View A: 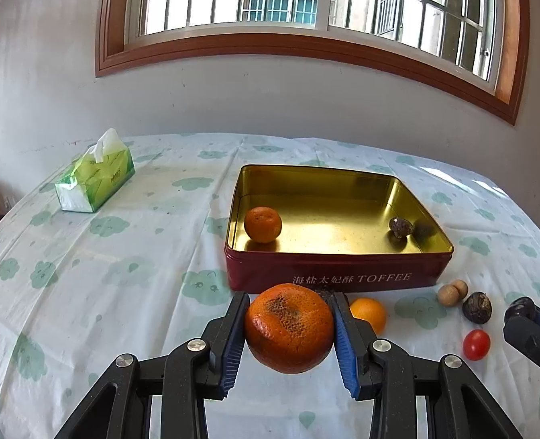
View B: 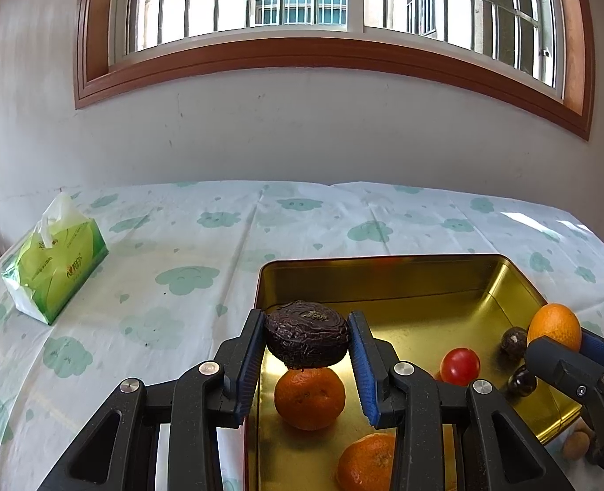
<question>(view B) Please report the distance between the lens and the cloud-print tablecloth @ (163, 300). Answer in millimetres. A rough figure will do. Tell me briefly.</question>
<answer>Roughly 230 mm from the viewpoint.</answer>
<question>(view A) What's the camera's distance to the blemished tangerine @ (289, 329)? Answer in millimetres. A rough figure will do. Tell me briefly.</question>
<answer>It's roughly 90 mm from the lens.</answer>
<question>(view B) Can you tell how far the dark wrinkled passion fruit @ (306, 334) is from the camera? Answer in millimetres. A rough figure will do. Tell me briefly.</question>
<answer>Depth: 102 mm.</answer>
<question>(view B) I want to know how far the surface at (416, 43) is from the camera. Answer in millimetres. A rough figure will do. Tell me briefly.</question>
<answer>481 mm.</answer>
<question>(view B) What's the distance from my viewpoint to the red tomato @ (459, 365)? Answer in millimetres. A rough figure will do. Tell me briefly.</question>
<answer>Around 148 mm.</answer>
